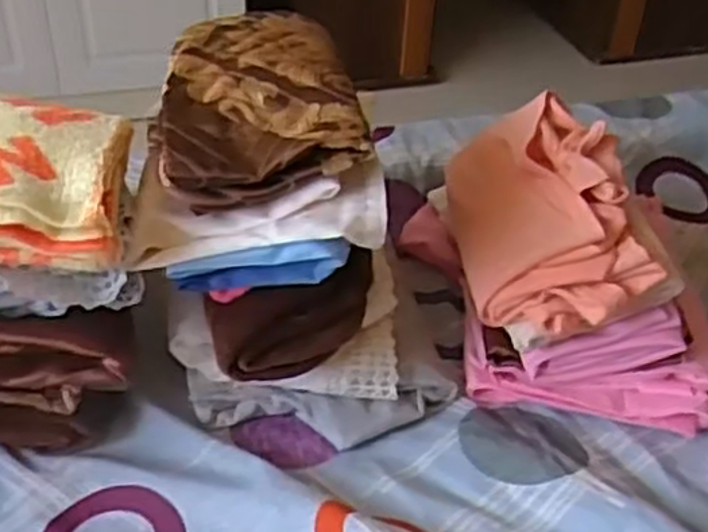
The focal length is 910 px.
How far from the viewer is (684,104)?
100.8 centimetres

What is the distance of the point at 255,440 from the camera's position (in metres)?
0.698

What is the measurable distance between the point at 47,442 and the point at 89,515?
0.221 ft

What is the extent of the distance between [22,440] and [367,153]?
0.329m

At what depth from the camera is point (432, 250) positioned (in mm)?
833

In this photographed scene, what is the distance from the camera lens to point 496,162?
0.763 metres

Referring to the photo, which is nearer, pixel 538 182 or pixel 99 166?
pixel 99 166

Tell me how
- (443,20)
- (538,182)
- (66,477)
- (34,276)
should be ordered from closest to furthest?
(34,276), (66,477), (538,182), (443,20)

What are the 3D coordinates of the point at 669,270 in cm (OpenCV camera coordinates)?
(23.4, 0.4, 67.4)

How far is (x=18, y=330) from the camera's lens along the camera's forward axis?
1.967 feet

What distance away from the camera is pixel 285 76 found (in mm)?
642

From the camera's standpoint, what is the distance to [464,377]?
2.421ft

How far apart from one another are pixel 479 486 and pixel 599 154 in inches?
11.24

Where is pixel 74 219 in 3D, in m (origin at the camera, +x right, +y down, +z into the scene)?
(-0.168, -0.028, 0.552)

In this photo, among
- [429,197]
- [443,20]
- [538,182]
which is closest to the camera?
[538,182]

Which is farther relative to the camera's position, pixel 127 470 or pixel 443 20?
pixel 443 20

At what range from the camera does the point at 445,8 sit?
7.070 feet

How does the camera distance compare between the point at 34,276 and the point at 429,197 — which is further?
the point at 429,197

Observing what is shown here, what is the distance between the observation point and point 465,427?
2.267 feet

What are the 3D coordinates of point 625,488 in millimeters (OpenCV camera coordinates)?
(193, 158, 647)

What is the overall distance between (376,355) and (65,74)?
3.834ft

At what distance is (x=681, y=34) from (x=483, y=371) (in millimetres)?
1390

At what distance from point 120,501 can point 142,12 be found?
3.884ft
